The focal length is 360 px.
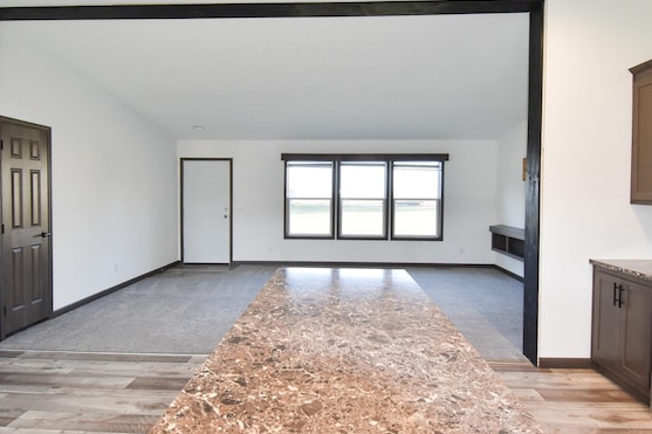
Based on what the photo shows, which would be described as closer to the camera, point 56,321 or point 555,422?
point 555,422

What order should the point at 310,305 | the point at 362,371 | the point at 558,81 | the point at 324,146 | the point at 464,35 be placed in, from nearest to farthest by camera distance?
the point at 362,371 → the point at 310,305 → the point at 558,81 → the point at 464,35 → the point at 324,146

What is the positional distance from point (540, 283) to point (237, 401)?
277 cm

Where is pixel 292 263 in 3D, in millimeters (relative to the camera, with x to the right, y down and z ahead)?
(-614, 833, 6587)

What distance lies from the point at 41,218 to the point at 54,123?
3.27ft

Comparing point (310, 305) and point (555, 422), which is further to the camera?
point (555, 422)

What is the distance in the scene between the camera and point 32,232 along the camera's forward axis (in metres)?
3.49

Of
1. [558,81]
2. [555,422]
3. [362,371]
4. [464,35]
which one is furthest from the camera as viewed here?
[464,35]

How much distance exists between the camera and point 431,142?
6.29 m

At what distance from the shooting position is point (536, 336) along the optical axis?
2.91 meters

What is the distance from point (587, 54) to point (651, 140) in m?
0.79

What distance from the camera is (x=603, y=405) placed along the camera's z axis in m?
2.41

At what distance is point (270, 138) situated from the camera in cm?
635

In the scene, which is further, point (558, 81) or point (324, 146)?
point (324, 146)

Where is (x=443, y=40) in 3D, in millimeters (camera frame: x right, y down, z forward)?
(1110, -1681, 3409)

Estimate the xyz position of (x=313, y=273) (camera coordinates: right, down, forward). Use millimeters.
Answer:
(-76, 327, 2153)

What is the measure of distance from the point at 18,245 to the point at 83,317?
0.98 metres

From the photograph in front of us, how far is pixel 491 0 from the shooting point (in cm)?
272

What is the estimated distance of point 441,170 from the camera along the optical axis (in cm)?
637

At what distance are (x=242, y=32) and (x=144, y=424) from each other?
3.19 meters

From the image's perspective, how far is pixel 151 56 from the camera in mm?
3738

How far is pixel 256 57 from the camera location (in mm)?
3757

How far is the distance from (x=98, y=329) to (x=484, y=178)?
5.97 m
